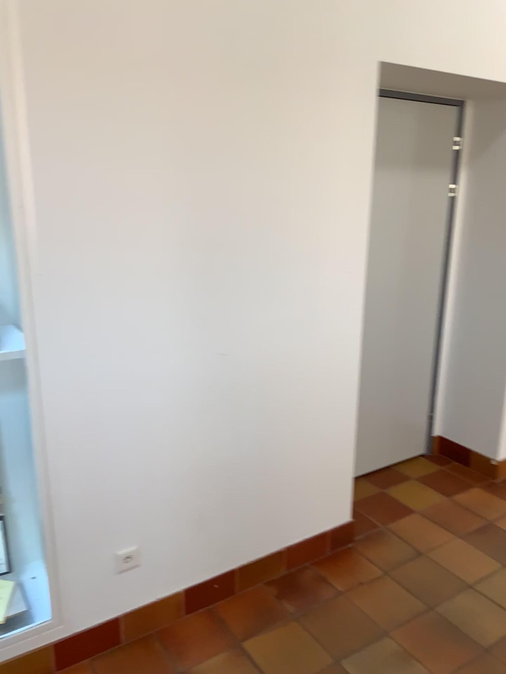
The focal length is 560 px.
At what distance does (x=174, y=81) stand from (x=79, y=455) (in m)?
1.23

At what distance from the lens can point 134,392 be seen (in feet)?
6.20

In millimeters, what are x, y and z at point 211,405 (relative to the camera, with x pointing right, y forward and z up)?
(-152, 2072, -281)

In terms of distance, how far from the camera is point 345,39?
6.70ft

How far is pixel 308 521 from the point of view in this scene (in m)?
2.50

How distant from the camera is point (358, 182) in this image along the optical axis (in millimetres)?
2219

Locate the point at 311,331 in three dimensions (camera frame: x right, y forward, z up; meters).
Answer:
(0.24, 2.26, -0.01)

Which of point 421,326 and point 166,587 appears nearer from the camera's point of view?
point 166,587

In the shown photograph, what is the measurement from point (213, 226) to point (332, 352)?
78cm

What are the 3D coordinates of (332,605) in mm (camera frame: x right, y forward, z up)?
(322, 2246, -1110)

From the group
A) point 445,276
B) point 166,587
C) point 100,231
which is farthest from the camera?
point 445,276

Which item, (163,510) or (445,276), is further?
(445,276)

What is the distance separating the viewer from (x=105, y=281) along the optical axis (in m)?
1.75

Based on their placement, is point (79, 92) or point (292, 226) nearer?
point (79, 92)

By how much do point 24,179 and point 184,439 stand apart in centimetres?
103

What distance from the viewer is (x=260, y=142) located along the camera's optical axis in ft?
6.38

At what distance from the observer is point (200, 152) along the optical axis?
1831 mm

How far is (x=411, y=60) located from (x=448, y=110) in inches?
34.9

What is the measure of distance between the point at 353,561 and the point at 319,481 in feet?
1.32

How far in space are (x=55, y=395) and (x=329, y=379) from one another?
1.13m

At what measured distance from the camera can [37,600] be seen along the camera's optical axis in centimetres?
197

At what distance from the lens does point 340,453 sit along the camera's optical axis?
2.51 meters

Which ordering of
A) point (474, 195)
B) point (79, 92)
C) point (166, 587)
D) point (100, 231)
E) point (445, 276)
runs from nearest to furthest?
point (79, 92), point (100, 231), point (166, 587), point (474, 195), point (445, 276)
